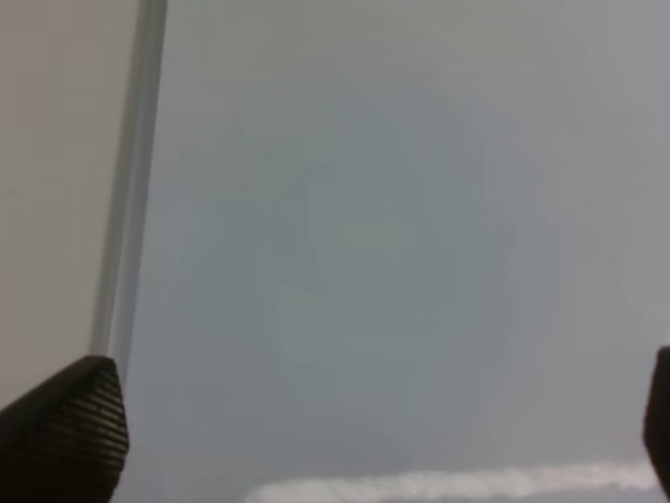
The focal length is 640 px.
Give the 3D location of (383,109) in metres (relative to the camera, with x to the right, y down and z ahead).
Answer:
(0.036, -0.104, 0.471)

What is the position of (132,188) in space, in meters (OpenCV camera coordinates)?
(-0.139, -0.043, 0.439)

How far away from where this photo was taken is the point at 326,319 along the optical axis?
400 mm

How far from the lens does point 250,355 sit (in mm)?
385

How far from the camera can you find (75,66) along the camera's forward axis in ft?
1.523

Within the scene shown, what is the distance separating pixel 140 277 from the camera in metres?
0.407

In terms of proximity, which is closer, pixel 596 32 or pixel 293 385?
pixel 293 385

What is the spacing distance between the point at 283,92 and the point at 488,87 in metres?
0.153

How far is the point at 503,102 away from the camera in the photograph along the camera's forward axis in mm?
475

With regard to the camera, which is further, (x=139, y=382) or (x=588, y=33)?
(x=588, y=33)

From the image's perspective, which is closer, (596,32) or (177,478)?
(177,478)

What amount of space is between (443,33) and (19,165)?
0.319 metres

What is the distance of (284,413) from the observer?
0.366 meters

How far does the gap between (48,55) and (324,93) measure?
197 mm

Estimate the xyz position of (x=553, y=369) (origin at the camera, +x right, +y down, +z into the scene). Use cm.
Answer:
(13.3, 7.2, 39.2)

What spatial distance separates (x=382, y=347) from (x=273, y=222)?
0.112m

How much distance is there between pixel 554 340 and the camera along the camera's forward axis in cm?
40.3

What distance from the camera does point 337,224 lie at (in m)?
0.433

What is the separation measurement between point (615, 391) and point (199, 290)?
0.261 meters

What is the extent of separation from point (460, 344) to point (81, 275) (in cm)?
24.0

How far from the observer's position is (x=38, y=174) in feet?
1.399
